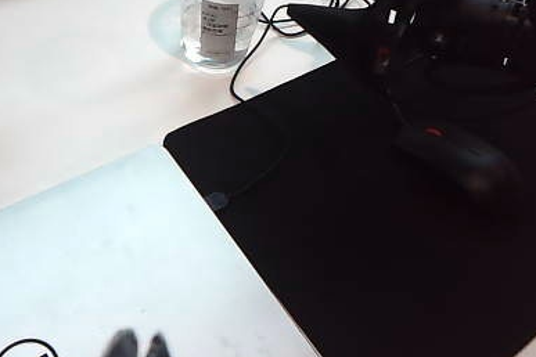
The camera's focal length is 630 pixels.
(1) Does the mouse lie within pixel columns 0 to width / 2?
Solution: no
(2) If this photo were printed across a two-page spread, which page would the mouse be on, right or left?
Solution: right
